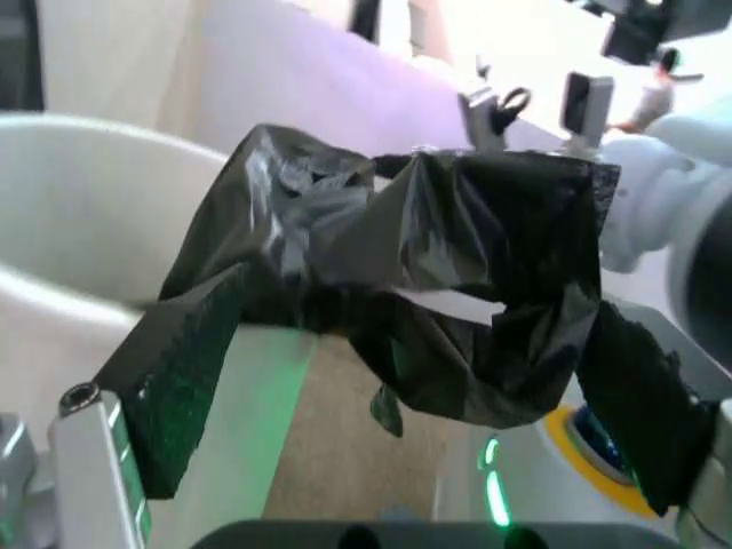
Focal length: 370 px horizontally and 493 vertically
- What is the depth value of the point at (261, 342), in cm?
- Close to 20.1 cm.
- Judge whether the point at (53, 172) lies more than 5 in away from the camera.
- Yes.
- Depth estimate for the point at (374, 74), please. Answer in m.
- I'd estimate 0.735 m.
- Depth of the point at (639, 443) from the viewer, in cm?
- Approximately 8.5 cm.
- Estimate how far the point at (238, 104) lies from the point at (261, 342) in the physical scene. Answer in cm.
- That's roughly 71.1 cm.
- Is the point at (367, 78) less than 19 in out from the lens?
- No.
